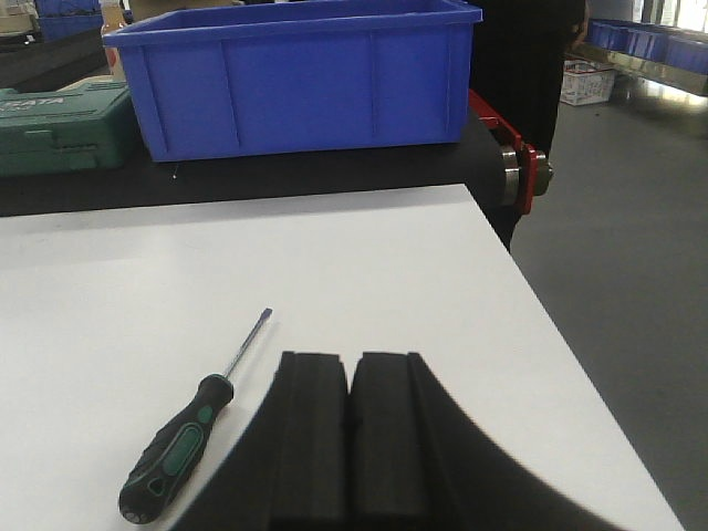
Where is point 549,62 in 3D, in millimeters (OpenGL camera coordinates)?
(461, 432, -1285)

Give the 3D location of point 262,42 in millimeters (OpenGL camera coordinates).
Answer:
(-111, 256, -685)

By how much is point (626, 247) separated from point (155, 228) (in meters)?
1.715

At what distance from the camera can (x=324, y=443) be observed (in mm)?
85

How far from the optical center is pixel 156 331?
0.451 m

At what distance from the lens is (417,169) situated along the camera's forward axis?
707 mm

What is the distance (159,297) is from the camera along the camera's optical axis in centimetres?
49.7

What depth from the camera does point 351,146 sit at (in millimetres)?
756

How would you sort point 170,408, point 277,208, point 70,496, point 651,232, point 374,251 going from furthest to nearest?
point 651,232 → point 277,208 → point 374,251 → point 170,408 → point 70,496

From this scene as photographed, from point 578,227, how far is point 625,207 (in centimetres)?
26.6

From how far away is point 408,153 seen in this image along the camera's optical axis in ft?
2.388

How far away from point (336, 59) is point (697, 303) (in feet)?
4.603

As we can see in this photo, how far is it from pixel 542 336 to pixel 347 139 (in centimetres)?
43.5

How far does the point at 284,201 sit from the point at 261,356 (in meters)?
0.279

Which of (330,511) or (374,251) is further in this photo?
(374,251)

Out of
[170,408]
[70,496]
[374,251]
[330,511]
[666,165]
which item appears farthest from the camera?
[666,165]

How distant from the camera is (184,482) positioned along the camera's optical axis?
310 millimetres

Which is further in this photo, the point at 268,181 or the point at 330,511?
the point at 268,181

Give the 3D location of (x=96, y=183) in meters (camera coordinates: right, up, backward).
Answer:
(-0.336, 0.085, -0.726)

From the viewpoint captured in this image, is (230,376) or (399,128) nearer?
(230,376)

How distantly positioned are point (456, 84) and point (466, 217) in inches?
9.15

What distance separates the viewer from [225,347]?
42.4cm

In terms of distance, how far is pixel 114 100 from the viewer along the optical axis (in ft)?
2.537
